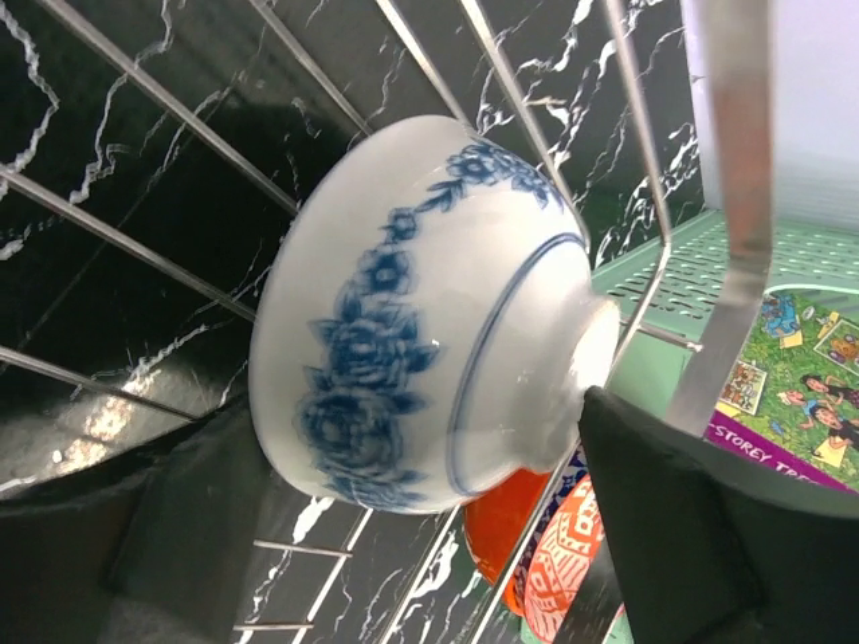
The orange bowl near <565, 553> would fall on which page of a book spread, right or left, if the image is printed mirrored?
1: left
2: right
1: left
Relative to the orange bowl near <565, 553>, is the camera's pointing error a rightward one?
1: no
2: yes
1: no
